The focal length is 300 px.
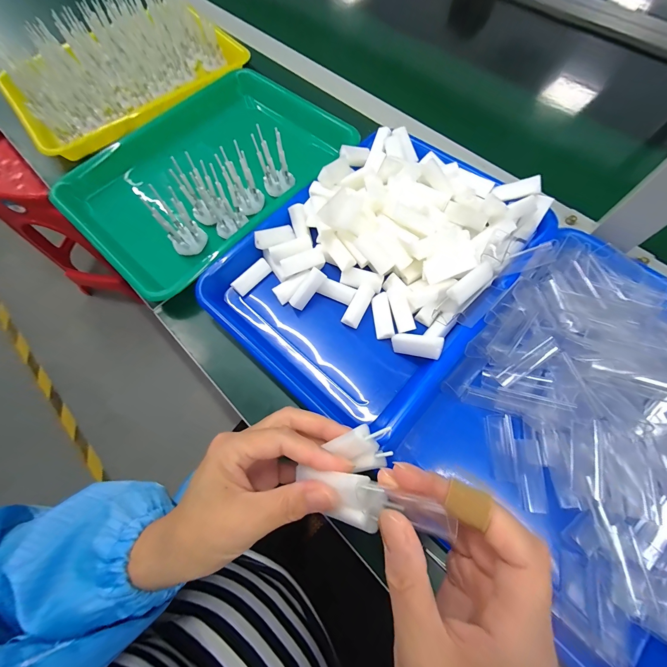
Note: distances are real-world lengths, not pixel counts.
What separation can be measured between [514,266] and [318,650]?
44.0 cm

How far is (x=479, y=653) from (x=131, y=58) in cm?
70.5

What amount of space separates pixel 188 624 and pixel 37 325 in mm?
1291

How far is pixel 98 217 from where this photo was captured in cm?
40.7

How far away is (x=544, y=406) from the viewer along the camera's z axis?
0.840 feet

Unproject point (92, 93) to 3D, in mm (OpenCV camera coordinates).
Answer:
(-352, -351, 436)

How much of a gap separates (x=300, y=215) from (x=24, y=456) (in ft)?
4.529

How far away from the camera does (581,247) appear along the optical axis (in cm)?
29.8

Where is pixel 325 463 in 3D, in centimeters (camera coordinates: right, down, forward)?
(-0.5, 8.3, 19.2)

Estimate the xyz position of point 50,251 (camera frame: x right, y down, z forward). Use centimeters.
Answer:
(-96.3, -27.8, 101.3)

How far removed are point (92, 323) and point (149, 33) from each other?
0.996 metres

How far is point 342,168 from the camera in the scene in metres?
0.338

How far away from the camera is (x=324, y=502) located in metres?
0.184

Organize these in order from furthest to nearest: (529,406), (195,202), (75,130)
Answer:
1. (75,130)
2. (195,202)
3. (529,406)

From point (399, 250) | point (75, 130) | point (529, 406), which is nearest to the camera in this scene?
point (529, 406)

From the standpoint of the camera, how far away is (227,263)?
32.6cm

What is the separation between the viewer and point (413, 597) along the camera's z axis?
0.142 meters

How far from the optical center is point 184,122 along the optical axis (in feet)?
1.418

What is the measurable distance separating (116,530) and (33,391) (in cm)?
117.8

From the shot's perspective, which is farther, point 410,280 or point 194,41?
point 194,41

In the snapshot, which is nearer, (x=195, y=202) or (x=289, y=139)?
(x=195, y=202)

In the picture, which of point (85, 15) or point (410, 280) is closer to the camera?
point (410, 280)

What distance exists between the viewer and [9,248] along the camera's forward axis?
109.2cm
